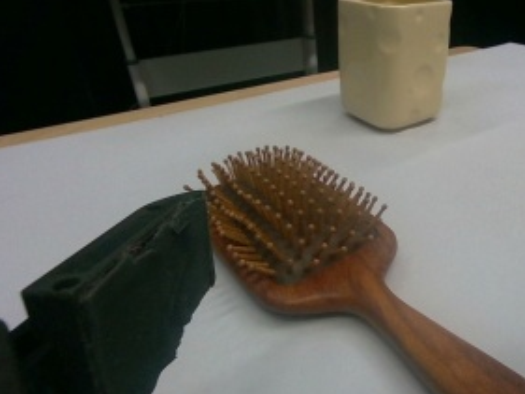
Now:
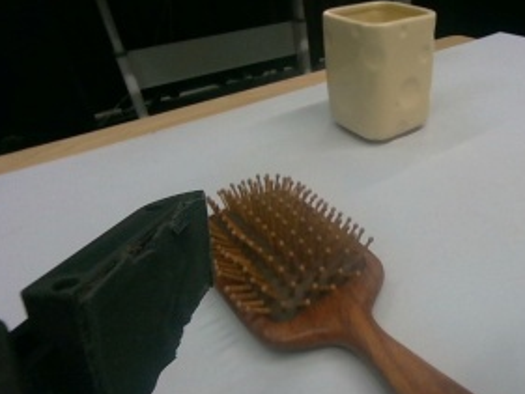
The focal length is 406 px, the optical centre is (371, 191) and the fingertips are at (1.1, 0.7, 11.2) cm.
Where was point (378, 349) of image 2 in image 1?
[391, 314]
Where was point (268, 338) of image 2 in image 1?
[271, 301]
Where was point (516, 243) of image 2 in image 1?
out of view
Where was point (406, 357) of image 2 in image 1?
[421, 322]
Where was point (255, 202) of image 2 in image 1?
[263, 166]
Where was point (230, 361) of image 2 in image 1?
[230, 326]
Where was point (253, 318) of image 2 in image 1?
[256, 280]
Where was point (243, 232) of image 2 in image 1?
[250, 192]
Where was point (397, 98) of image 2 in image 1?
[410, 84]
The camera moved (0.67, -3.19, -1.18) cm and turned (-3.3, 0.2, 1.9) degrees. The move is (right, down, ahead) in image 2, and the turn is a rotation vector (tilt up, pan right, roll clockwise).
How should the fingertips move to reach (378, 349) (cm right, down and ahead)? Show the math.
Same point in image 1: (391, 314)
Lens distortion: small
Corrected for the turn = (391, 314) rotated by (3.3, -0.2, -1.9) degrees = (393, 288)
Shift in y = 288 - 349 = -61 px
Pixels from centre = 288 - 191 = 97 px
Depth = (focal length * move down - pixels from centre * move ahead) / shift = (406 * (-3.19) - 97 * (-1.18)) / (-61) = (-1295.14 - (-114.46)) / (-61) = -1180.68 / (-61) = 19.4 cm
Right of the camera = (x - centre x) * depth / focal length = (378 - 371) * 19.4 / 406 = 0.3 cm
Down from the camera = (y - centre y) * depth / focal length = (349 - 191) * 19.4 / 406 = 7.5 cm
From the fingertips = (right, down, depth) - fingertips = (0.3, 7.5, 19.4) - (1.1, 0.7, 11.2) = (-0.8, 6.8, 8.2) cm
If I closed now, would that point be between the fingertips? no
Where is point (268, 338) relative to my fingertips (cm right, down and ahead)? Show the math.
Same point in image 1: (271, 301)
Lens distortion: small
Corrected for the turn = (271, 301) rotated by (3.3, -0.2, -1.9) degrees = (274, 280)
Shift in y = 280 - 338 = -58 px
Pixels from centre = 280 - 191 = 89 px
Depth = (focal length * move down - pixels from centre * move ahead) / shift = (406 * (-3.19) - 89 * (-1.18)) / (-58) = (-1295.14 - (-105.02)) / (-58) = -1190.12 / (-58) = 20.5 cm
Right of the camera = (x - centre x) * depth / focal length = (268 - 371) * 20.5 / 406 = -5.2 cm
Down from the camera = (y - centre y) * depth / focal length = (338 - 191) * 20.5 / 406 = 7.4 cm
From the fingertips = (right, down, depth) - fingertips = (-5.2, 7.4, 20.5) - (1.1, 0.7, 11.2) = (-6.3, 6.7, 9.3) cm
If I closed now, would that point be between the fingertips? no
